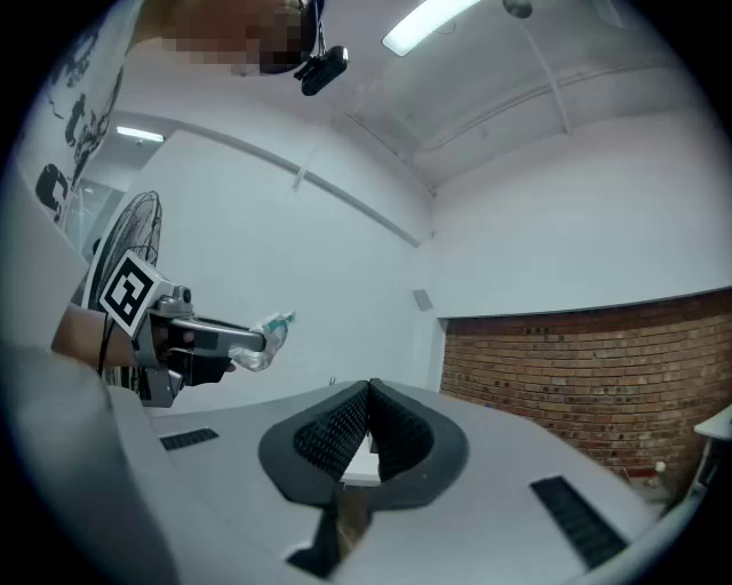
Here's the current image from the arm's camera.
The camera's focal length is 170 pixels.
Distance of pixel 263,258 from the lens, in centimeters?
It's roughly 100.9 cm from the lens.
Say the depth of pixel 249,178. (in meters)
It's about 0.971 m away.
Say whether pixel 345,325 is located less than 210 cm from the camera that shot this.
Yes
